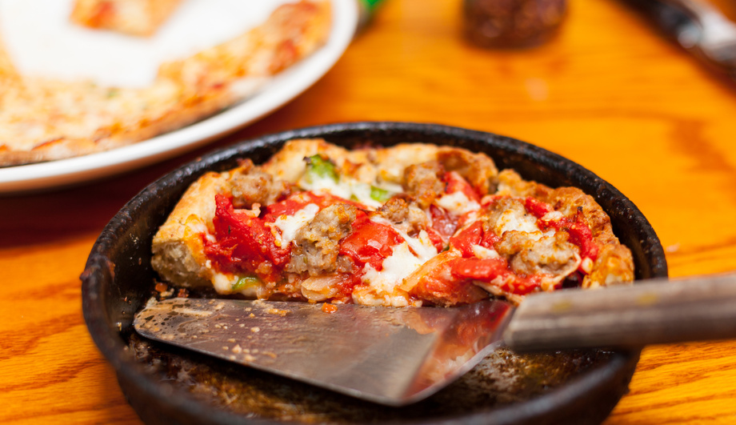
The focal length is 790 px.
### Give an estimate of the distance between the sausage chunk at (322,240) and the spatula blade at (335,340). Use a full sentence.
The estimated distance from the spatula blade at (335,340) to the sausage chunk at (322,240) is 0.035 m.

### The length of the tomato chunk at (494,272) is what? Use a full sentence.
Along its longest axis, the tomato chunk at (494,272) measures 0.029 m.

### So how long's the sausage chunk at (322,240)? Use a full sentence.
The length of the sausage chunk at (322,240) is about 0.028 m.

